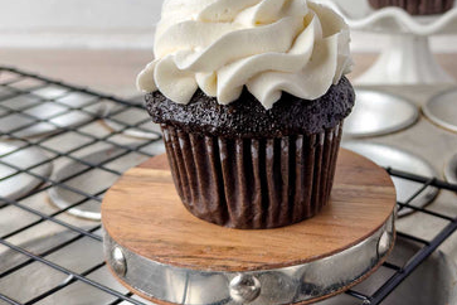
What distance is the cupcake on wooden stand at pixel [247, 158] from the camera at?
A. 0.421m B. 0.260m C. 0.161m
A. 0.421m
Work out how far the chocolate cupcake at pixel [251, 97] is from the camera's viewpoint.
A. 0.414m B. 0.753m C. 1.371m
A. 0.414m
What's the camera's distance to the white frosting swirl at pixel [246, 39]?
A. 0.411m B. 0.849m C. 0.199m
A. 0.411m
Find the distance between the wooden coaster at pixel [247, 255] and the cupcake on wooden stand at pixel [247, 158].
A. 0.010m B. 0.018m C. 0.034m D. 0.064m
C. 0.034m
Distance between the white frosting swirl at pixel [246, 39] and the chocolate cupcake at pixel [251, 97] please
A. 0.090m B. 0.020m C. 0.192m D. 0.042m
B. 0.020m
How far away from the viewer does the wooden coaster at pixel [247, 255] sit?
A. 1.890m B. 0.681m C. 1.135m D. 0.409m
D. 0.409m
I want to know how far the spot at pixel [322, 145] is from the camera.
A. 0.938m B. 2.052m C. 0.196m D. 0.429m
D. 0.429m
